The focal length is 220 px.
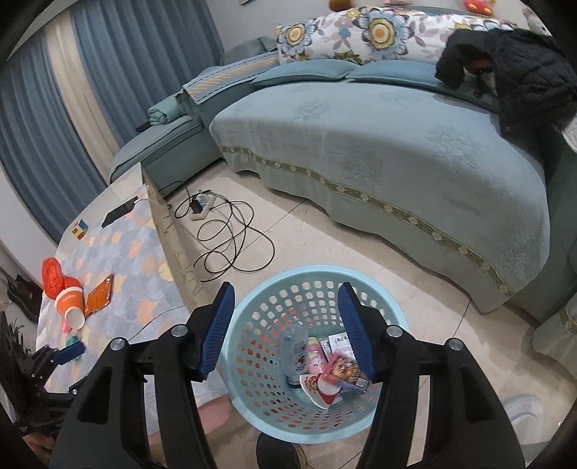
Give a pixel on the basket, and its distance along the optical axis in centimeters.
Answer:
[252, 307], 34.2 centimeters

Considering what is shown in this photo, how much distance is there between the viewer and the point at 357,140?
503 millimetres

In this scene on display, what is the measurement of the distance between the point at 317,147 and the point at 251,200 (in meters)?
0.550

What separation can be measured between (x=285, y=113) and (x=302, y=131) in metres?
0.131

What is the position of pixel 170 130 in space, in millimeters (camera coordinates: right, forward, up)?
(-749, 1163, 664)

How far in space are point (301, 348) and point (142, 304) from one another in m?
0.308

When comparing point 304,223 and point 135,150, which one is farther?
point 135,150

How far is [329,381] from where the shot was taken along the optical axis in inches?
13.70

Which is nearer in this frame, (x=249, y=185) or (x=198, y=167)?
(x=249, y=185)

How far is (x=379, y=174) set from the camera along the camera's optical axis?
20.61 inches

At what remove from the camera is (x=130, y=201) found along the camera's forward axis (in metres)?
0.592

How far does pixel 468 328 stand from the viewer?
0.441m

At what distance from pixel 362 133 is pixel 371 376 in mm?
538

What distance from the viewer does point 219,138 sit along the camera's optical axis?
1.156m

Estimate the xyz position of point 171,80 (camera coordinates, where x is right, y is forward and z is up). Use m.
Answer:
(-1.221, 1.678, 1.616)

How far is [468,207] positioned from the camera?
35.8 cm

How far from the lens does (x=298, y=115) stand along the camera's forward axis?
64.2cm

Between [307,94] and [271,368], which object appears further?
[307,94]
